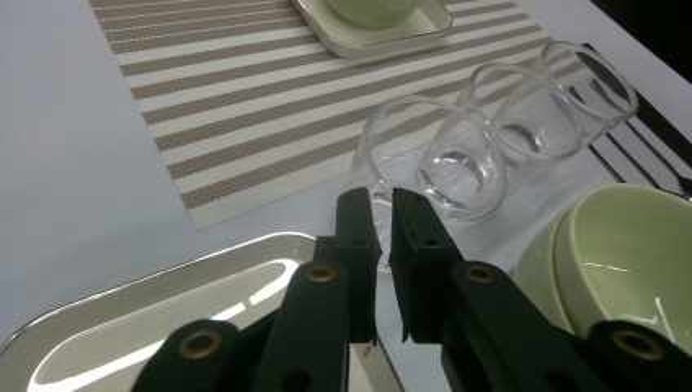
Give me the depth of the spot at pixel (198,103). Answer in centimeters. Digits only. 24.6
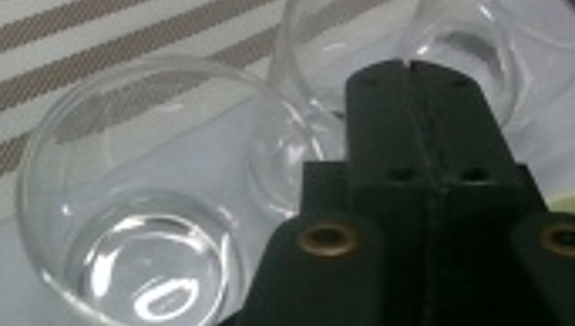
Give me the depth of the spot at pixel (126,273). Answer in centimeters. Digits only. 24.7
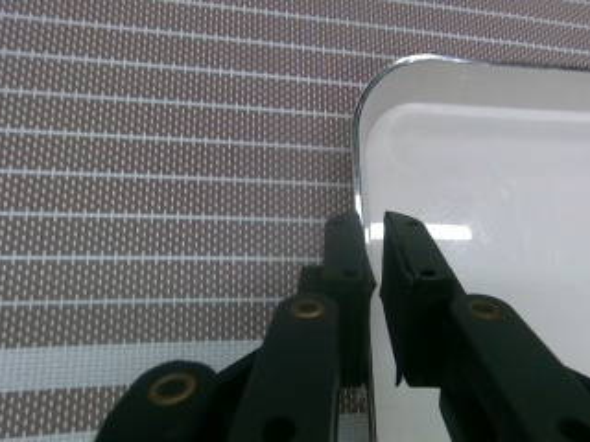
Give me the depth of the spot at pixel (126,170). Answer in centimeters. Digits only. 12.9
